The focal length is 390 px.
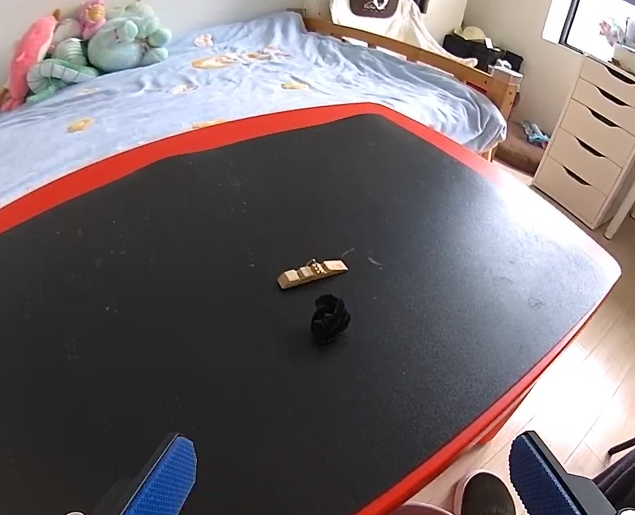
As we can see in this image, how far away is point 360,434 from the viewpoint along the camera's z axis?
22.1 cm

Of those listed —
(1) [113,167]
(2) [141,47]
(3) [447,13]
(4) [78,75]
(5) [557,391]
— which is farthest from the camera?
(3) [447,13]

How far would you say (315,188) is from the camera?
0.428 metres

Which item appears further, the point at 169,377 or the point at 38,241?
the point at 38,241

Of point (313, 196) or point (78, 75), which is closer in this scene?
point (313, 196)

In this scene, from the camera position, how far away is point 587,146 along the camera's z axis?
126.4 cm

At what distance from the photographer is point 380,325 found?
28.8cm

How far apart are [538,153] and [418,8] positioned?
0.925 metres

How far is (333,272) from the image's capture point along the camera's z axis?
0.322 metres

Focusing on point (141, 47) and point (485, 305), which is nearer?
point (485, 305)

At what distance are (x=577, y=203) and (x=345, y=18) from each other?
4.103 feet

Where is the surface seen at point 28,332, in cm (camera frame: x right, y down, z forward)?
(-24.6, 4.9, 26.0)

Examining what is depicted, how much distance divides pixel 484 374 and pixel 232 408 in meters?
0.181

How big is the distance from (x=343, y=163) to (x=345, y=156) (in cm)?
2.3

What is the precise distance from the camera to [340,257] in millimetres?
343

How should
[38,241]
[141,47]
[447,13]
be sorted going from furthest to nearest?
[447,13] > [141,47] > [38,241]

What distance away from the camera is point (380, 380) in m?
0.252

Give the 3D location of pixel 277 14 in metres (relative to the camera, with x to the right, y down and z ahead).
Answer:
(-0.198, -1.087, 1.481)

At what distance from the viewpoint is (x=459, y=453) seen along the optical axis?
0.728ft

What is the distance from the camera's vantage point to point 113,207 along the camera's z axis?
38.9 centimetres

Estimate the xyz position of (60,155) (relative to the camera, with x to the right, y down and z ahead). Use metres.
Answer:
(-0.507, -0.227, 0.638)

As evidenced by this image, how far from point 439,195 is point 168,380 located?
34.9 cm

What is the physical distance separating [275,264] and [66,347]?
0.615 ft
